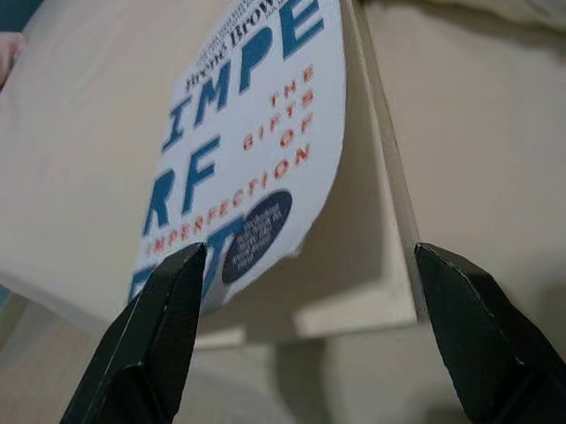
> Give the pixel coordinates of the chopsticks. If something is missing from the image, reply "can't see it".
can't see it
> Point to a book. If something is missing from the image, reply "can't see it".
x=256, y=149
